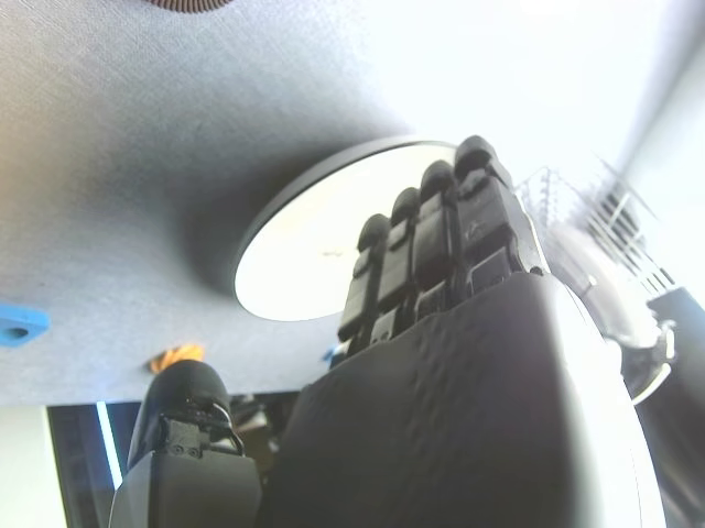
Q: More than 13 cm between the camera and pixel (372, 186)? Return a boolean.
A: True
Q: More than 40 cm between the camera and pixel (130, 278)? Return a boolean.
A: False
Q: More than 50 cm between the camera and pixel (462, 106)? Return a boolean.
A: False
Q: More than 40 cm between the camera and pixel (57, 341)? Return a boolean.
A: False
Q: More than 50 cm between the camera and pixel (415, 108)? Return a boolean.
A: False
